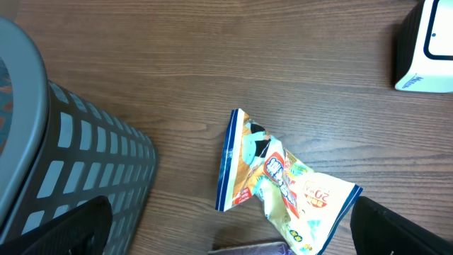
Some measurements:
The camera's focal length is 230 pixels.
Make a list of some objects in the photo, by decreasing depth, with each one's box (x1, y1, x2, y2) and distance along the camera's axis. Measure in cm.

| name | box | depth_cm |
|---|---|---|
| colorful snack wrapper | [216, 109, 362, 255] | 31.1 |
| gray plastic basket | [0, 18, 157, 255] | 16.5 |

